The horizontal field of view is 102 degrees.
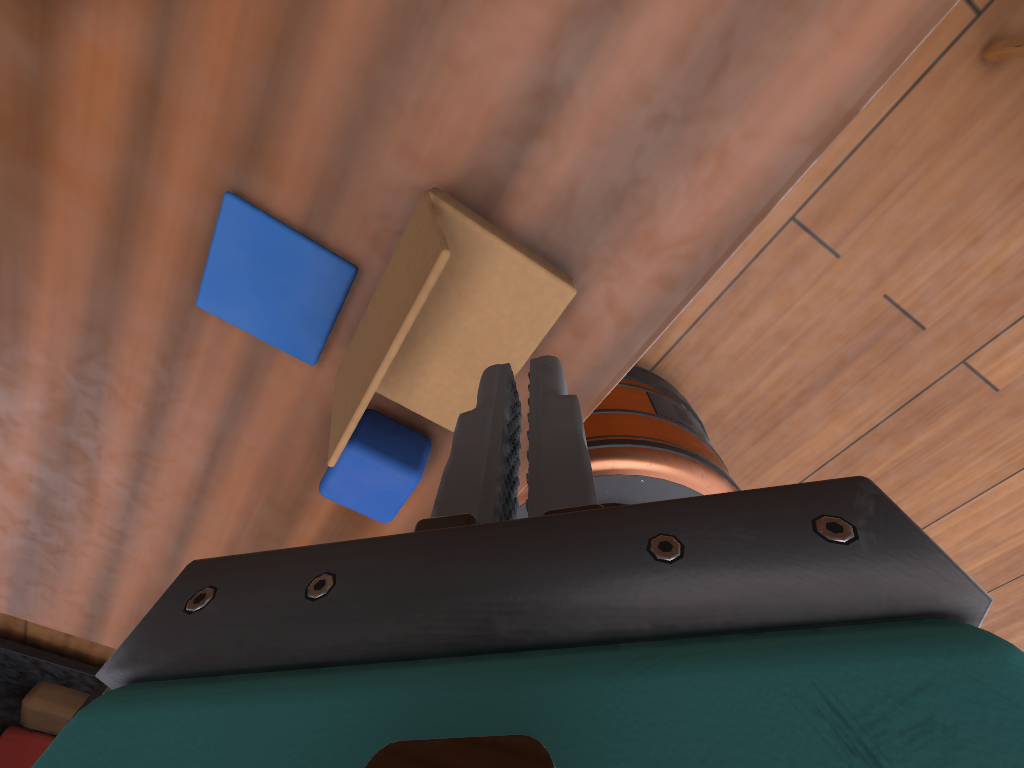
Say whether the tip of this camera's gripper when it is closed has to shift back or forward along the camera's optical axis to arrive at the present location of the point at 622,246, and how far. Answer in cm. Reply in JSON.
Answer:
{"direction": "forward", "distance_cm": 10.2}

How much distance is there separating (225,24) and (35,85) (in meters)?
0.116

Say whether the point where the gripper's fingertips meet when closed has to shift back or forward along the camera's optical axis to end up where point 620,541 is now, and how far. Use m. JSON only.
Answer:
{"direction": "back", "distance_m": 0.094}

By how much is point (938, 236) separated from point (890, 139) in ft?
0.863

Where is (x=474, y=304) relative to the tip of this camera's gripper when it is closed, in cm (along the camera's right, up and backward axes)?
(-2.7, 4.7, -9.4)

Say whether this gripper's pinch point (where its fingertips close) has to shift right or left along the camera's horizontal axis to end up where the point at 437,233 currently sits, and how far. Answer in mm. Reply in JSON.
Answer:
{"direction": "left", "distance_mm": 36}

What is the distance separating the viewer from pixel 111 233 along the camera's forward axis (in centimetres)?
26.3

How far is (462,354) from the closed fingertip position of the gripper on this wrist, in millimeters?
118

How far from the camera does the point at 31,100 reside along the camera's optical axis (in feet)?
0.752

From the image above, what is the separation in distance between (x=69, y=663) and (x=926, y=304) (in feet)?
11.339

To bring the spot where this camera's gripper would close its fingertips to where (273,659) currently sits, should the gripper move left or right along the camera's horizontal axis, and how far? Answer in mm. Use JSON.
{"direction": "left", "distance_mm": 36}

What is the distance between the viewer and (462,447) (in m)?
0.109

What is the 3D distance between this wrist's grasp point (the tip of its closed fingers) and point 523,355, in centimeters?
11.1

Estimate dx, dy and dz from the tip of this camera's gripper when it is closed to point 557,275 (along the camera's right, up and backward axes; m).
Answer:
(0.021, 0.063, -0.089)

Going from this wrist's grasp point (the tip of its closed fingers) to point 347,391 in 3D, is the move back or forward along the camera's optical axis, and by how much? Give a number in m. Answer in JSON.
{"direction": "forward", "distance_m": 0.073}

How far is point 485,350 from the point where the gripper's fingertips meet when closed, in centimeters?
11.3

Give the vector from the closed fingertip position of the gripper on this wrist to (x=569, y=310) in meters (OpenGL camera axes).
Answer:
(0.033, 0.048, -0.123)

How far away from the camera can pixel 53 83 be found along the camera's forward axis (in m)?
0.225

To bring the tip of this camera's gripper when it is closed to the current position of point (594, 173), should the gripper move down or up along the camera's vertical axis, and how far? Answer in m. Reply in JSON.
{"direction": "up", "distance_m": 0.118}

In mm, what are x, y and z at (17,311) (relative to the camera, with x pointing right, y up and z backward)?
(-345, 51, -292)
